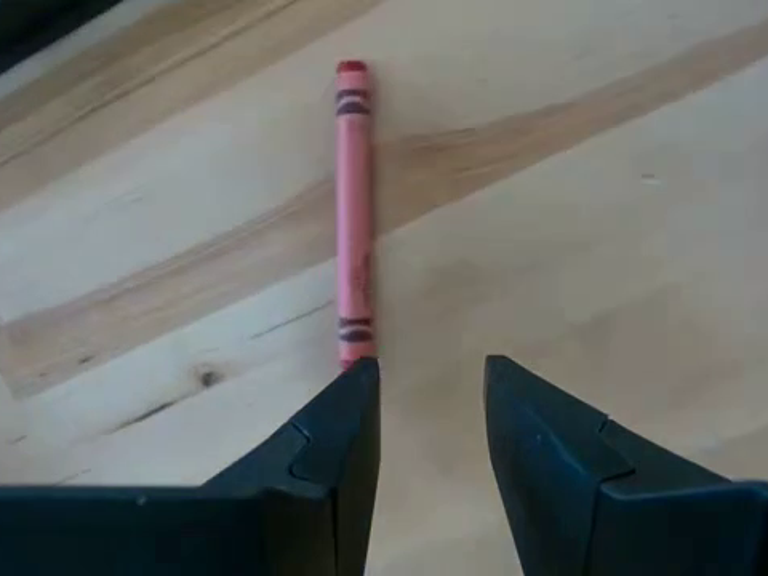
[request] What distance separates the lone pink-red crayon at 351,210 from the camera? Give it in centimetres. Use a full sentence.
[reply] The estimated depth of the lone pink-red crayon at 351,210 from the camera is 14.0 cm.
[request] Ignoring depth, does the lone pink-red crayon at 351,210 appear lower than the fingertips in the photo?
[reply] No.
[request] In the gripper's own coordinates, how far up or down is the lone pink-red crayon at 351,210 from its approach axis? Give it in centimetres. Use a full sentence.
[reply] The gripper's vertical error to the lone pink-red crayon at 351,210, expressed in its own frame, is 2.8 cm up.
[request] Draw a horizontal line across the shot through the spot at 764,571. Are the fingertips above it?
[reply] Yes.
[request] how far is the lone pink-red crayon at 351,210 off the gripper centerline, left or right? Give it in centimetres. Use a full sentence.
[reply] To line the gripper up with the lone pink-red crayon at 351,210, it needs to move 2.0 cm to the left.
